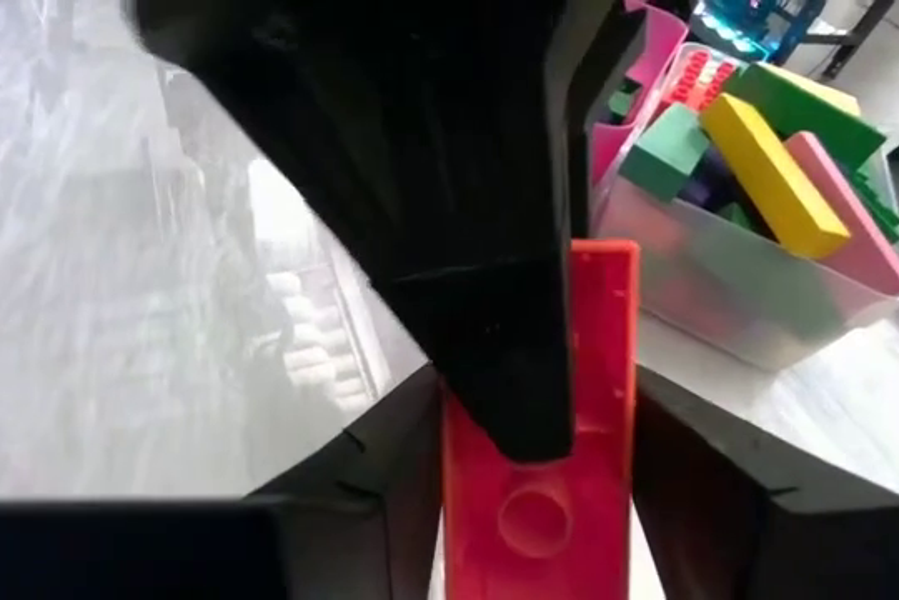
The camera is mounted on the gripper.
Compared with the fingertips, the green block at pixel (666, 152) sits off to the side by 7 cm right.
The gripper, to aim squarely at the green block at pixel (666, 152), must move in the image up.
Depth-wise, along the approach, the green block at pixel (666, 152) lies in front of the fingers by 13 cm.
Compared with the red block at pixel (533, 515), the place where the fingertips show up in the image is higher.
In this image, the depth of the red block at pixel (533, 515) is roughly 9 cm.
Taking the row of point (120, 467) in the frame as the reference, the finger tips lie above it.
